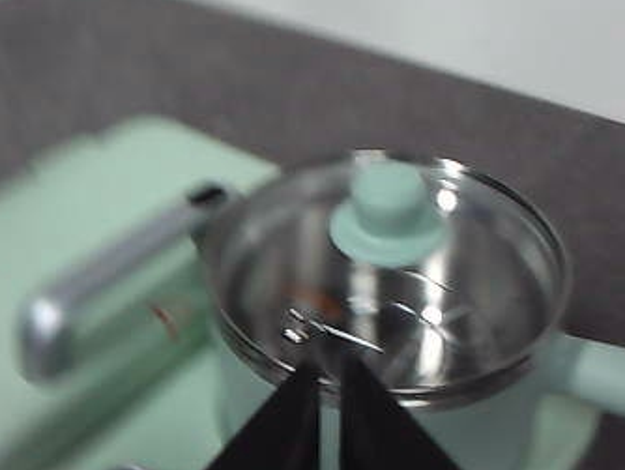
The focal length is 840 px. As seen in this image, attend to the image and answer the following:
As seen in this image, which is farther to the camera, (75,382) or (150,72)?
(150,72)

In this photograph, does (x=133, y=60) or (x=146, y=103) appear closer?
(x=146, y=103)

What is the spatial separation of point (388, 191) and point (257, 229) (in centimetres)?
8.7

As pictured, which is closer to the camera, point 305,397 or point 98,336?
point 305,397

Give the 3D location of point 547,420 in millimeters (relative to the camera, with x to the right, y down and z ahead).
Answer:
(113, 89, 411)

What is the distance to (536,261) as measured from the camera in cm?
37.5

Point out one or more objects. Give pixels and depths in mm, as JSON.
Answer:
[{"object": "lid", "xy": [378, 278], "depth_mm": 352}]

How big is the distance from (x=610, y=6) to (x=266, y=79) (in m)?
0.316

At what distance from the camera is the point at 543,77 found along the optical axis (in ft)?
2.462

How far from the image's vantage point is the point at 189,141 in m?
0.554

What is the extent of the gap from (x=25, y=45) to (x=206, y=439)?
1.953 feet

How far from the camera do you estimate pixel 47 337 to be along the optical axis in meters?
0.379

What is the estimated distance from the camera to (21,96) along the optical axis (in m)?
0.777

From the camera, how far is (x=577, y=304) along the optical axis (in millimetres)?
556

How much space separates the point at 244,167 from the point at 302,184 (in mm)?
122

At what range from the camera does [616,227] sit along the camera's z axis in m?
0.619

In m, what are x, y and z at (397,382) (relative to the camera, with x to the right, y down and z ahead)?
(0.034, 0.058, 0.336)

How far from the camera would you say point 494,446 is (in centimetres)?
35.0
